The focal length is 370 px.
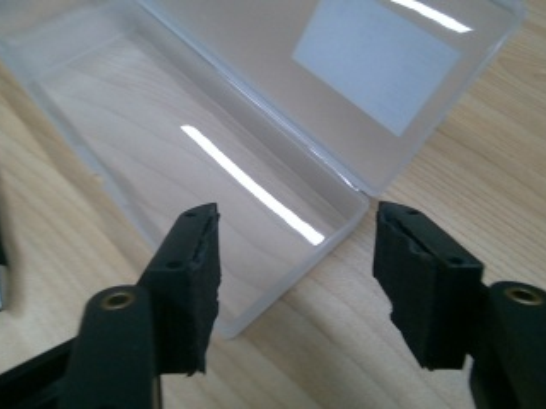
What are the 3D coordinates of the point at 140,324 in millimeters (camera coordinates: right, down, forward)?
(-21, 19, 59)

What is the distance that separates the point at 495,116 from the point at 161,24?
18.7 centimetres

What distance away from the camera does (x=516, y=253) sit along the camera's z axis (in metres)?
0.150

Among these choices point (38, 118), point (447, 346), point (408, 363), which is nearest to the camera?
point (447, 346)

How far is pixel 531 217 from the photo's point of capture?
0.519 ft

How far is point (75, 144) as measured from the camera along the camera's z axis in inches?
6.68

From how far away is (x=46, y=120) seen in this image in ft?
0.578

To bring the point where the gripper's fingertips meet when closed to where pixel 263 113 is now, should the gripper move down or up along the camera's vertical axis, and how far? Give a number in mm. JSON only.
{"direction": "up", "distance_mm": 51}

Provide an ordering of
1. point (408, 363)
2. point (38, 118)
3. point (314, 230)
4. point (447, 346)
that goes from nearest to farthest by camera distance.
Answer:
1. point (447, 346)
2. point (408, 363)
3. point (314, 230)
4. point (38, 118)

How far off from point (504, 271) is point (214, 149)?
13.1 cm

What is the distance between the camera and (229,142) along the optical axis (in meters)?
0.173

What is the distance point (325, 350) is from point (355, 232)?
0.048 meters

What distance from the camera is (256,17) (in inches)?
8.53

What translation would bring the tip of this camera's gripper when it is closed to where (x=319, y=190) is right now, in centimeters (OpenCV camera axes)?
(1.3, -1.3, 5.0)

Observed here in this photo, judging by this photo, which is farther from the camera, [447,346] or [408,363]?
[408,363]

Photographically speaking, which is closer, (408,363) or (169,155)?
(408,363)

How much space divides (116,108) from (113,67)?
30 millimetres

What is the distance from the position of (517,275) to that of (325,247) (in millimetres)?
76

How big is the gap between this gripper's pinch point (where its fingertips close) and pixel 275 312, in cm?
4.1

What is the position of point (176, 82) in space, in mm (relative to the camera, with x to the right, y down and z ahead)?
(-50, -63, 190)

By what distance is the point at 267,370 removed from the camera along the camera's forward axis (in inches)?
4.98

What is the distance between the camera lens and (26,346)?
0.128m

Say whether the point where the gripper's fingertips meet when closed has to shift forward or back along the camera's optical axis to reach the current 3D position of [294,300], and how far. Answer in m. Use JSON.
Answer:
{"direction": "forward", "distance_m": 0.026}

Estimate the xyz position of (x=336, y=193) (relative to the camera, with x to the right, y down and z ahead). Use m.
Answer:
(0.028, -0.005, 0.162)

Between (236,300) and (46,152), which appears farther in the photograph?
(46,152)

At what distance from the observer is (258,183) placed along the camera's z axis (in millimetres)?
163
